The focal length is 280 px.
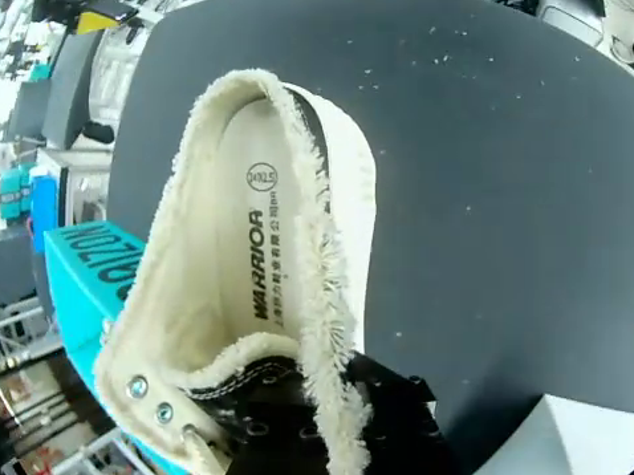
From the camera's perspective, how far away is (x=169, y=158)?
359 millimetres

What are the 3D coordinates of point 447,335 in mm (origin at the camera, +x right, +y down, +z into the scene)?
(124, 93, 236)

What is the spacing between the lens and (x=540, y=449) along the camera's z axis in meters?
0.14

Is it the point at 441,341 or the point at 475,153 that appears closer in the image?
the point at 475,153

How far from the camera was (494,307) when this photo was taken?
214 millimetres

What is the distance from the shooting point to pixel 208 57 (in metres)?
0.31

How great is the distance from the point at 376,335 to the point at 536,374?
185 millimetres

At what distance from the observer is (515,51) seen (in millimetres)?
171

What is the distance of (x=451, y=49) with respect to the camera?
198mm

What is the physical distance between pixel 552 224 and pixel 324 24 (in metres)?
0.31

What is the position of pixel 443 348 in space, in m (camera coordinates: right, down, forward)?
(0.123, 0.108, 0.239)

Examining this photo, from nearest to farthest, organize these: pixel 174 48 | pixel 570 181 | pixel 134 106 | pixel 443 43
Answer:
pixel 570 181 < pixel 443 43 < pixel 174 48 < pixel 134 106

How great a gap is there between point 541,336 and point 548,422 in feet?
0.31

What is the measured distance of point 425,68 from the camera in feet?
0.69

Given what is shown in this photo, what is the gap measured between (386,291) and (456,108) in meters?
0.18

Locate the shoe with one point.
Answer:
[220,328]

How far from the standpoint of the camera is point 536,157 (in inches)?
7.16

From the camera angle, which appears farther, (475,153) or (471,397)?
(471,397)
